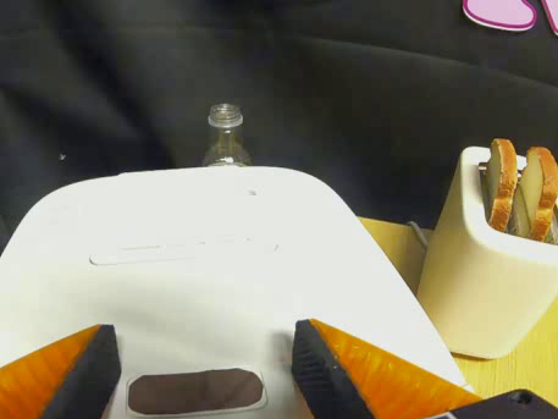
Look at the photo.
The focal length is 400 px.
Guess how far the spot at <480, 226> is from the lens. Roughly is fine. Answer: ~31 centimeters
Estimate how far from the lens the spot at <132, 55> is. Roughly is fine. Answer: ~57 centimeters
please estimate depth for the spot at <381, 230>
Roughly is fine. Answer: ~60 centimeters
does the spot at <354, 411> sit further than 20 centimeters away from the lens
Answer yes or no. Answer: no
